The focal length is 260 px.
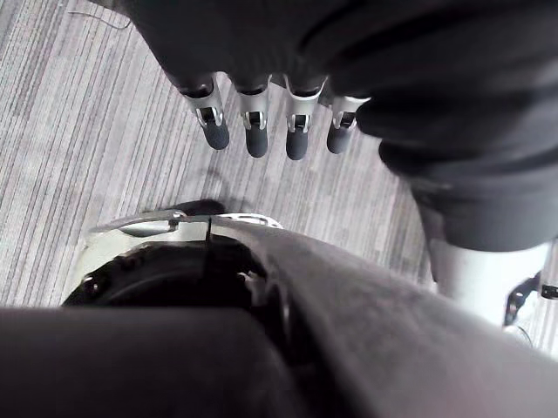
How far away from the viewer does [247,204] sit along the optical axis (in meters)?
0.639

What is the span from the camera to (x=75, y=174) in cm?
51.6

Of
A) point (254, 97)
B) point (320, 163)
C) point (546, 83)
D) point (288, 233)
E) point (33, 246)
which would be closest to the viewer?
point (546, 83)

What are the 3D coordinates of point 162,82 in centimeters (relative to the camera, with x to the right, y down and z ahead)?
(-26.6, -28.9, 56.8)

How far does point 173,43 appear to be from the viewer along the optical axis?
0.245ft

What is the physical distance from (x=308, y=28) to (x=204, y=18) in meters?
0.026

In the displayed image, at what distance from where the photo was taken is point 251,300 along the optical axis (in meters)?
0.087

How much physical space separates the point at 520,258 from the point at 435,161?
0.121 ft

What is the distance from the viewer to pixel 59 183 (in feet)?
1.665

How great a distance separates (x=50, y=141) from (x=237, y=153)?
0.356 metres

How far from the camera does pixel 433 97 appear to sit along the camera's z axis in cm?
5.7

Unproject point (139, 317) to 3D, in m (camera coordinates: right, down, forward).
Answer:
(-0.027, 0.019, 0.049)

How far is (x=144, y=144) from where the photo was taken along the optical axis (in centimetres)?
55.9

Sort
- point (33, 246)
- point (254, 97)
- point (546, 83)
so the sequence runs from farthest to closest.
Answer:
point (33, 246)
point (254, 97)
point (546, 83)

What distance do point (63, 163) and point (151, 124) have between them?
0.588 feet

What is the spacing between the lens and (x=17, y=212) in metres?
0.485

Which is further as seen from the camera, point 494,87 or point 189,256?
point 189,256

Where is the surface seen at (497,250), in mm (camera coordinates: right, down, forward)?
(57, 9, 72)

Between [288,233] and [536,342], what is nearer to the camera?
[288,233]

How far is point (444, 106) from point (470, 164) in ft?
0.048

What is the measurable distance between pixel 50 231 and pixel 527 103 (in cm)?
67.5

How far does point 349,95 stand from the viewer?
77 millimetres

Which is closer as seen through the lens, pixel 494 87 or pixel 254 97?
pixel 494 87
